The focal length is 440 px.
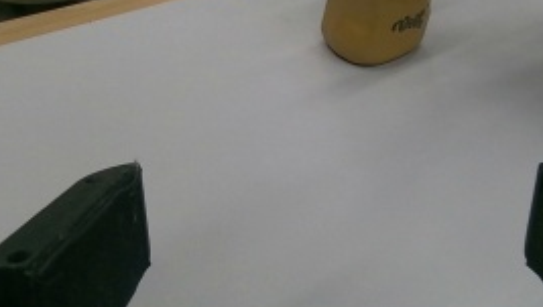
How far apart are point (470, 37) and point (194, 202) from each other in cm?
27.8

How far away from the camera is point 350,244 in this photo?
0.730ft

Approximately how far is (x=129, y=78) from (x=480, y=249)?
268 millimetres

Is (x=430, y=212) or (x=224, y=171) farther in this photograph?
(x=224, y=171)

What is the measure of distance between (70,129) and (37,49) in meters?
0.119

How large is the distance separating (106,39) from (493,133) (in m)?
0.315

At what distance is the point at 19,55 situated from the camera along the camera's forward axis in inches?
14.48

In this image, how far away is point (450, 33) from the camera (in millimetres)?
378

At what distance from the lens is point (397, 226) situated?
0.229 meters

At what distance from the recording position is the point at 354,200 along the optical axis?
0.244m

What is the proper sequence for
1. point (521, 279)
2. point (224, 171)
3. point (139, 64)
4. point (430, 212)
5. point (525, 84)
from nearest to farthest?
1. point (521, 279)
2. point (430, 212)
3. point (224, 171)
4. point (525, 84)
5. point (139, 64)

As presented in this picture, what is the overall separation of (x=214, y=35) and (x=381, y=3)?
148 mm

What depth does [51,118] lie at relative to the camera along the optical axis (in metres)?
0.307

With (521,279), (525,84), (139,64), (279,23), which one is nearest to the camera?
(521,279)

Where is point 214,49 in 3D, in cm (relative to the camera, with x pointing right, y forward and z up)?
(-4.7, 36.8, 8.5)

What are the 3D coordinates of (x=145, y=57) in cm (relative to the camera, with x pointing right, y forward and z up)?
(-10.1, 36.2, 7.7)

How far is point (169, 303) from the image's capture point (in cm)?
20.3

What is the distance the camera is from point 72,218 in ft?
0.229

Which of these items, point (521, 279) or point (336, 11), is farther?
point (336, 11)

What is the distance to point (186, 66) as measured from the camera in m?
0.350

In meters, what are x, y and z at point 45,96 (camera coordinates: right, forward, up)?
(-0.163, 0.327, 0.041)

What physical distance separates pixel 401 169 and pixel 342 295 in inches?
3.61

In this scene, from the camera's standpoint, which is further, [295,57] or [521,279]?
[295,57]
